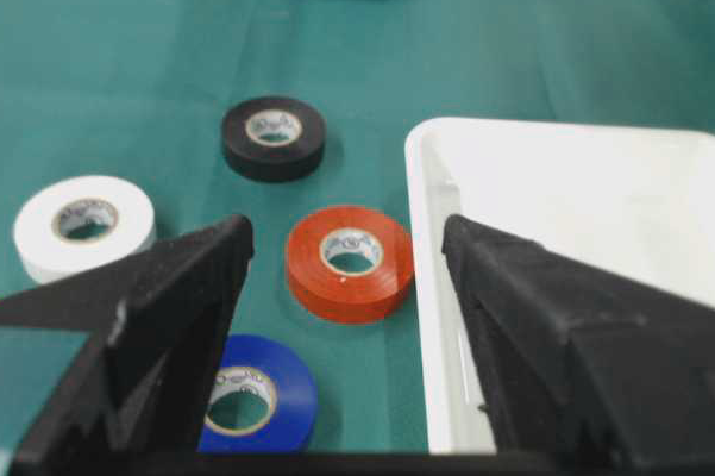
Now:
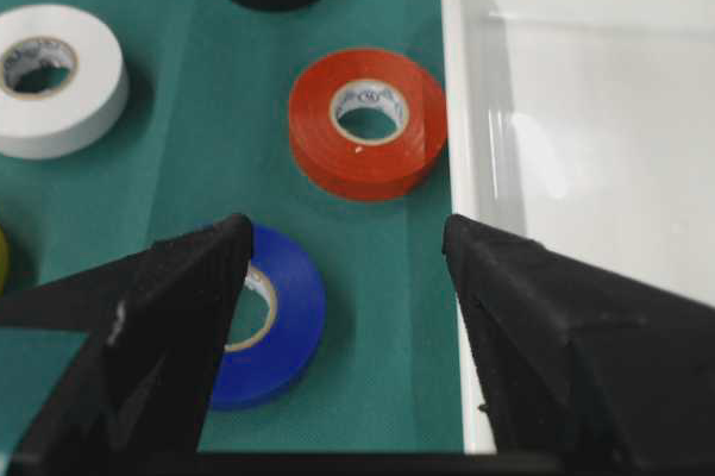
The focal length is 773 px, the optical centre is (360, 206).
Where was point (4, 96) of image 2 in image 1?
[57, 242]
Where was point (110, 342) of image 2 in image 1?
on the gripper
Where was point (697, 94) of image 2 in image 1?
[619, 241]
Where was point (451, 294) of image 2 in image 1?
[422, 396]
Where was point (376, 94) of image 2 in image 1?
[357, 240]
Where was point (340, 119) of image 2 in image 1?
[329, 260]
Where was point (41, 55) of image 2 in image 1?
[87, 214]
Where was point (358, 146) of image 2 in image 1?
[343, 277]
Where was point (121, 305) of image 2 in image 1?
on the gripper
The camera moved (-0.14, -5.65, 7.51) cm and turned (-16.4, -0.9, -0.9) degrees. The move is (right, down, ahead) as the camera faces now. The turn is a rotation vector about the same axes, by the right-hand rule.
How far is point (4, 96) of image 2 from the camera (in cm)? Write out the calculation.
In image 1: (57, 242)
Lens distortion: small
Without the rotation = (57, 242) rotated by (16.4, 0.9, 0.9) degrees = (64, 13)
Parallax in y = 13 - 96 = -83 px
Pixels from centre = 13 - 206 = -193 px
Depth = (focal length · move down - pixels from centre · move ahead) / parallax = (773 · (-5.65) - (-193) · 7.51) / (-83) = (-4367.45 - (-1449.43)) / (-83) = -2918.02 / (-83) = 35.2 cm
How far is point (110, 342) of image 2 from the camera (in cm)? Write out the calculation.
In image 1: it moves with the camera, so can't triangulate
Estimated depth ≈ 8.6 cm
